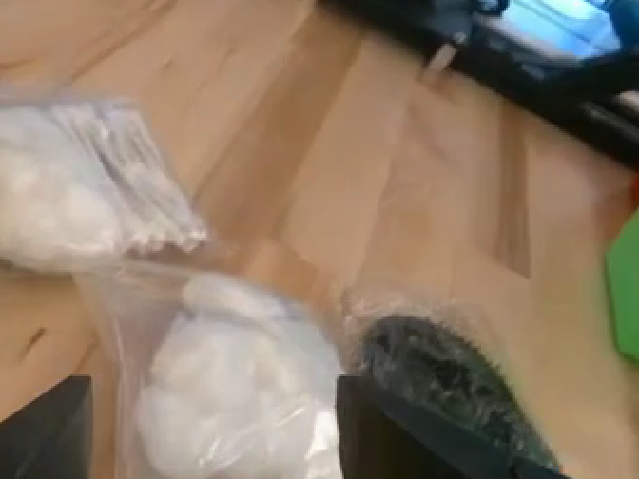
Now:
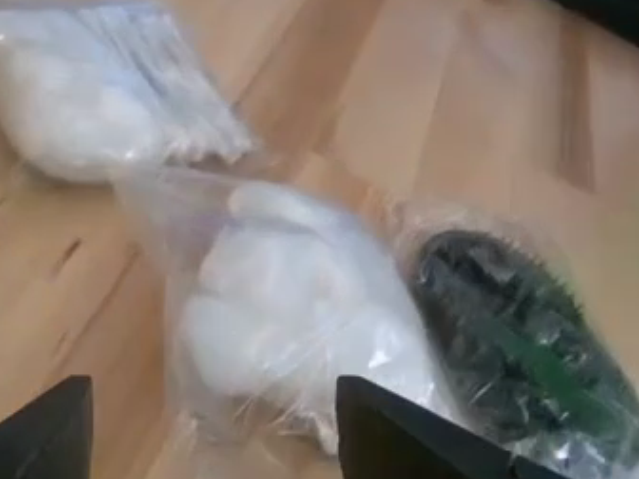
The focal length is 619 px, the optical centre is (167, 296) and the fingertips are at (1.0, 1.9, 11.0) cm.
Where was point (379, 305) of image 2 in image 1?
[318, 394]
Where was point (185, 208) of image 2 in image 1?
[141, 300]
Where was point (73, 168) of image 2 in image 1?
[38, 261]
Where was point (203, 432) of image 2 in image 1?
out of view
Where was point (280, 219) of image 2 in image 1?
[229, 311]
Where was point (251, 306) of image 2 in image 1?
[199, 397]
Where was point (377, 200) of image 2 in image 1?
[325, 287]
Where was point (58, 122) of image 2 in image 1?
[25, 218]
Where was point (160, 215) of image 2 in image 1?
[118, 308]
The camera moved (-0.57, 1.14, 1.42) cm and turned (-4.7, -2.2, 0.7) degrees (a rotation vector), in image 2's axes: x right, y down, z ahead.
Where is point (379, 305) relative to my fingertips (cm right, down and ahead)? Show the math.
Same point in image 1: (318, 394)
Lens distortion: small
Corrected for the turn = (318, 394) rotated by (4.7, 2.2, -0.7) degrees = (343, 341)
Shift in x = 343 - 379 = -36 px
Pixels from centre = 343 - 167 = 176 px
Depth = (focal length * move right - pixels from centre * move ahead) / shift = (619 * (-0.57) - 176 * 1.42) / (-36) = (-352.83 - 249.92) / (-36) = -602.75 / (-36) = 16.7 cm
Right of the camera = (x - centre x) * depth / focal length = (379 - 167) * 16.7 / 619 = 5.7 cm
Down from the camera = (y - centre y) * depth / focal length = (305 - 296) * 16.7 / 619 = 0.2 cm
From the fingertips = (right, down, depth) - fingertips = (5.7, 0.2, 16.7) - (1.0, 1.9, 11.0) = (4.7, -1.7, 5.7) cm
Between the fingers? no
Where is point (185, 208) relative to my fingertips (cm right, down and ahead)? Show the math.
Same point in image 1: (141, 300)
Lens distortion: small
Corrected for the turn = (141, 300) rotated by (4.7, 2.2, -0.7) degrees = (164, 249)
Shift in y = 249 - 208 = 41 px
Pixels from centre = 249 - 296 = -47 px
Depth = (focal length * move down - pixels from centre * move ahead) / shift = (619 * 1.14 - (-47) * 1.42) / 41 = (705.66 - (-66.74)) / 41 = 772.4 / 41 = 18.8 cm
Right of the camera = (x - centre x) * depth / focal length = (185 - 167) * 18.8 / 619 = 0.5 cm
Down from the camera = (y - centre y) * depth / focal length = (208 - 296) * 18.8 / 619 = -2.7 cm
From the fingertips = (right, down, depth) - fingertips = (0.5, -2.7, 18.8) - (1.0, 1.9, 11.0) = (-0.5, -4.6, 7.8) cm
Between the fingers? no
